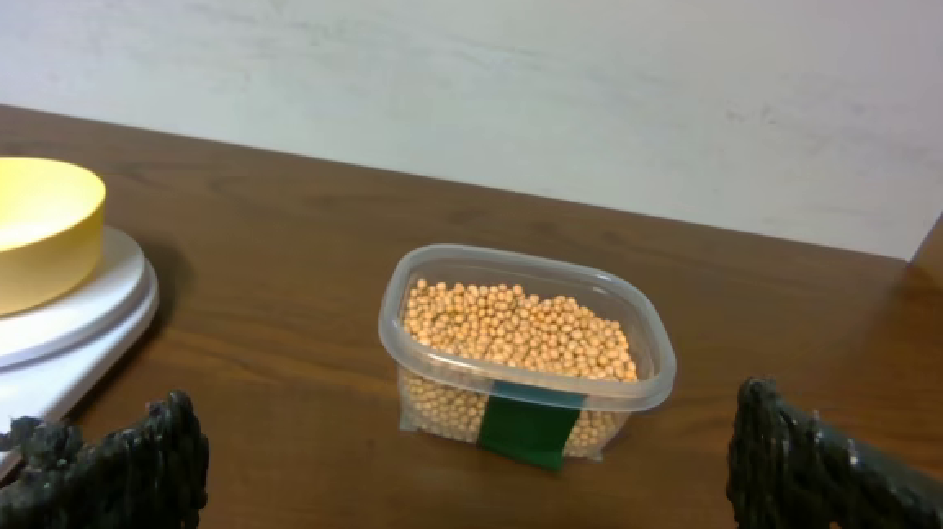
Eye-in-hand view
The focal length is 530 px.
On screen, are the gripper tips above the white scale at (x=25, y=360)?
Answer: nope
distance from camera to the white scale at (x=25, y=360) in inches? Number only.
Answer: 11
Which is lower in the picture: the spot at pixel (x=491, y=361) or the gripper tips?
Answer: the gripper tips
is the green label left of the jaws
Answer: nope
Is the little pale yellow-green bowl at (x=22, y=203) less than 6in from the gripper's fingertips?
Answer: nope
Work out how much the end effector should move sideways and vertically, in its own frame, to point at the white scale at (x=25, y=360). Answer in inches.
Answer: left by 9 and down by 4
